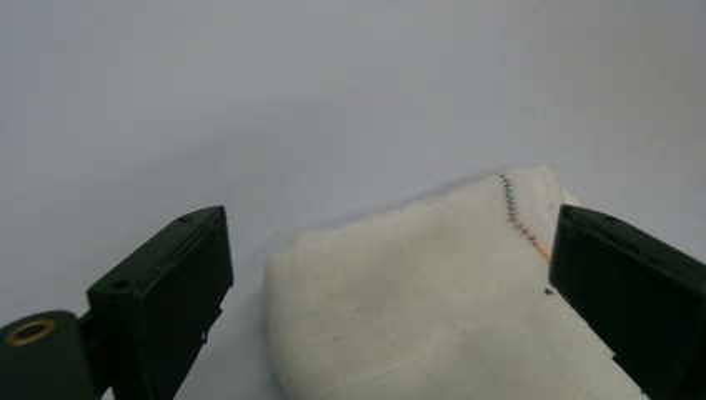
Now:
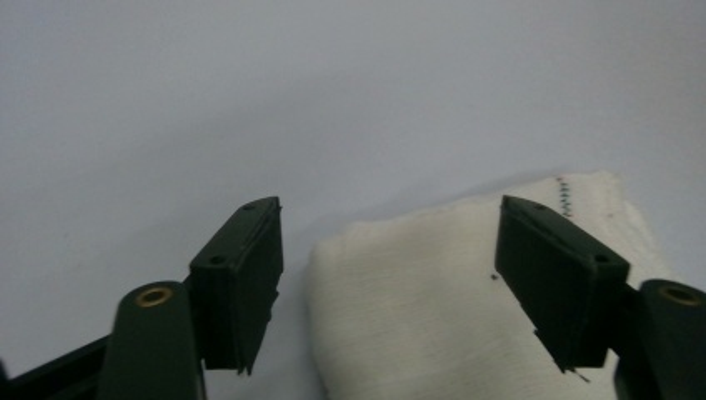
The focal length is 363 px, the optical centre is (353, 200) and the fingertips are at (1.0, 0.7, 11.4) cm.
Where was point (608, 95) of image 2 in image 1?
[544, 96]
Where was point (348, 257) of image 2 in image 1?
[300, 266]
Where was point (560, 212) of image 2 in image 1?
[504, 207]
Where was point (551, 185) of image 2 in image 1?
[496, 182]
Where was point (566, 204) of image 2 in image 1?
[510, 198]
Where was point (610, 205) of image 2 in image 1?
[550, 196]
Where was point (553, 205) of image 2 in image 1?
[500, 201]
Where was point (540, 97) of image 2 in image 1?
[482, 101]
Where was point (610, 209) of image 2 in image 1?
[550, 199]
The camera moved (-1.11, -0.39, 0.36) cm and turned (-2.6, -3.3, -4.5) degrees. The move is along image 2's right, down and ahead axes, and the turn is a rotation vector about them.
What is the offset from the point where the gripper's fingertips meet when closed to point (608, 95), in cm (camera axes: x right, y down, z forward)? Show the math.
Match in image 1: (544, 96)
Lens distortion: small
Corrected for the turn = (544, 96) rotated by (2.6, 3.3, 4.5) degrees = (583, 91)
Parallax in x = 583 - 608 = -25 px
Pixels from centre = 583 - 353 = 230 px
Depth = (focal length · move right - pixels from centre · move ahead) / parallax = (363 · (-1.11) - 230 · 0.36) / (-25) = (-402.93 - 82.8) / (-25) = -485.73 / (-25) = 19.4 cm
Right of the camera ≈ 13.8 cm
Down from the camera ≈ -5.7 cm
From the fingertips = (right, down, depth) - fingertips = (13.8, -5.7, 19.4) - (1.0, 0.7, 11.4) = (12.8, -6.4, 8.0) cm
Is that point where the fingertips would close? no
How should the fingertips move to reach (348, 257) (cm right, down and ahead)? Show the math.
Match in image 1: (300, 266)
Lens distortion: small
Corrected for the turn = (300, 266) rotated by (2.6, 3.3, 4.5) degrees = (317, 245)
Parallax in x = 317 - 348 = -31 px
Pixels from centre = 317 - 353 = -36 px
Depth = (focal length · move right - pixels from centre · move ahead) / parallax = (363 · (-1.11) - (-36) · 0.36) / (-31) = (-402.93 - (-12.96)) / (-31) = -389.97 / (-31) = 12.6 cm
Right of the camera = (x - centre x) · depth / focal length = (348 - 353) · 12.6 / 363 = -0.2 cm
Down from the camera = (y - centre y) · depth / focal length = (257 - 200) · 12.6 / 363 = 2.0 cm
From the fingertips = (right, down, depth) - fingertips = (-0.2, 2.0, 12.6) - (1.0, 0.7, 11.4) = (-1.2, 1.3, 1.2) cm
Is that point where the fingertips would close? maybe
